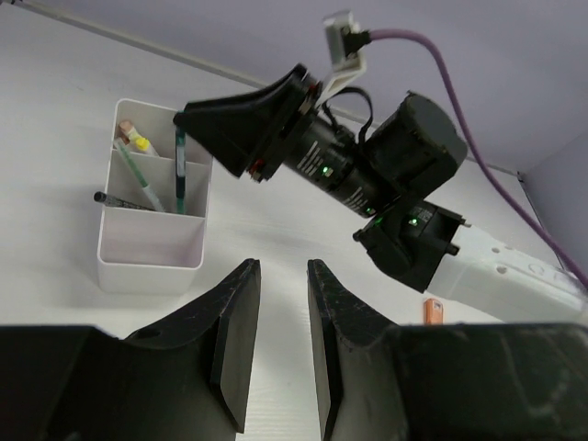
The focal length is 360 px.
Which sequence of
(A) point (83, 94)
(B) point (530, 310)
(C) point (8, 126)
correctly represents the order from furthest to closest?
(A) point (83, 94), (C) point (8, 126), (B) point (530, 310)

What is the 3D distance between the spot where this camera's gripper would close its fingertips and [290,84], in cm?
16.6

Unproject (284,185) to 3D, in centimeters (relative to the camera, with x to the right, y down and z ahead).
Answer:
(-1.9, -6.3, 55.5)

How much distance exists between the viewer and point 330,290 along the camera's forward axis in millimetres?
104

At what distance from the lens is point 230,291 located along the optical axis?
4.08 inches

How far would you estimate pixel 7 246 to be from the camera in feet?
1.163

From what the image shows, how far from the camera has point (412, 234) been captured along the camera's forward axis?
12.08 inches

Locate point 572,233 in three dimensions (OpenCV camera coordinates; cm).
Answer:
(65.4, 1.9, 84.1)

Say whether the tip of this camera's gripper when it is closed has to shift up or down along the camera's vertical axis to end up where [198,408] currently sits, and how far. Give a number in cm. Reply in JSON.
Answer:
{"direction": "down", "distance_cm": 1.7}

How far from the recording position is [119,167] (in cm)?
34.6

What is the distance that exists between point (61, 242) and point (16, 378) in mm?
413

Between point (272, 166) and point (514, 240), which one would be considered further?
point (514, 240)

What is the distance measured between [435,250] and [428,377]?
293 millimetres

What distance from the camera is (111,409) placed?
39 mm

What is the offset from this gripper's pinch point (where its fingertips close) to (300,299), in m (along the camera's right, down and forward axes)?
(0.012, 0.078, 0.315)

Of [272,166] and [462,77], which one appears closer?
[272,166]

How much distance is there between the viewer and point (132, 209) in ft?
1.082

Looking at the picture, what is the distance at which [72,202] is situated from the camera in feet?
1.324

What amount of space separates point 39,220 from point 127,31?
15.69 inches

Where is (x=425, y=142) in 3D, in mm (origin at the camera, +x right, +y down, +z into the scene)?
(95, -61, 264)

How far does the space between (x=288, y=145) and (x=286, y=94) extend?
42 millimetres

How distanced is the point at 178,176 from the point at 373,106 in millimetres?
545

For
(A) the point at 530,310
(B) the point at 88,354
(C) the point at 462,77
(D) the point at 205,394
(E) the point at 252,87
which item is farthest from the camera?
(C) the point at 462,77

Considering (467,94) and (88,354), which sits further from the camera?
(467,94)

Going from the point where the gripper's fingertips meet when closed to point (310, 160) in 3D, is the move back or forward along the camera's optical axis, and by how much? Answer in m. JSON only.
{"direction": "forward", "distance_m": 0.156}

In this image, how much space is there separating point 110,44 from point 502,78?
0.731 metres

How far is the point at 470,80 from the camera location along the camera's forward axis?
0.729 meters
